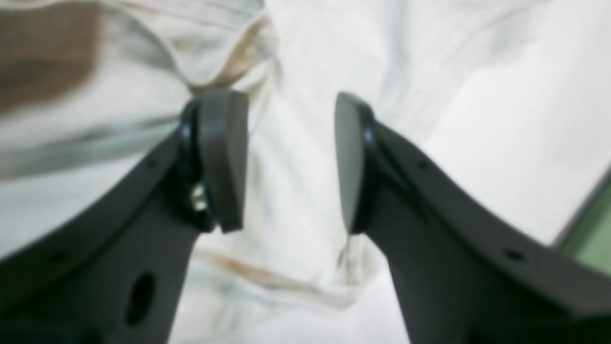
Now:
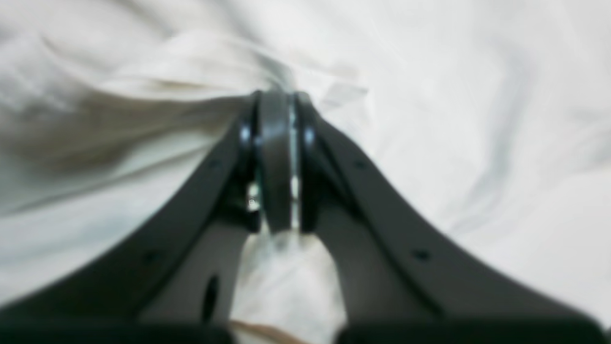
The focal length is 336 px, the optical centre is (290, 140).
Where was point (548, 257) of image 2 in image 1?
[471, 150]
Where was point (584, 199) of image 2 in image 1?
[491, 88]
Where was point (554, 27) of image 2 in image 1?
out of view
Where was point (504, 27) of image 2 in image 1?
out of view
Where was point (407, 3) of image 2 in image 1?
out of view
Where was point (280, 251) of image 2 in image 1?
hidden
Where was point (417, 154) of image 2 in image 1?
[320, 50]
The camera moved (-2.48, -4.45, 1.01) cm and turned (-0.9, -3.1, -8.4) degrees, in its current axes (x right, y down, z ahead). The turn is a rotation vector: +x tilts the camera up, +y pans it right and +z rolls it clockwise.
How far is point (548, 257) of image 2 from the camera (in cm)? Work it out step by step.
Same point in image 1: (471, 150)
Lens distortion: small
Without the rotation = (471, 150) rotated by (0.9, 3.1, 8.4) degrees = (492, 173)
Shift in y = 173 - 257 = -84 px
Pixels from centre = 173 - 140 = 33 px
Depth = (focal length * move down - pixels from centre * move ahead) / shift = (336 * (-4.45) - 33 * 1.01) / (-84) = (-1495.2 - 33.33) / (-84) = -1528.53 / (-84) = 18.2 cm
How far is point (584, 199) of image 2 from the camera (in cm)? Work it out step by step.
Same point in image 1: (491, 88)
Lens distortion: small
Without the rotation = (491, 88) rotated by (0.9, 3.1, 8.4) degrees = (523, 113)
Shift in y = 113 - 199 = -86 px
Pixels from centre = 113 - 140 = -27 px
Depth = (focal length * move down - pixels from centre * move ahead) / shift = (336 * (-4.45) - (-27) * 1.01) / (-86) = (-1495.2 - (-27.27)) / (-86) = -1467.93 / (-86) = 17.1 cm
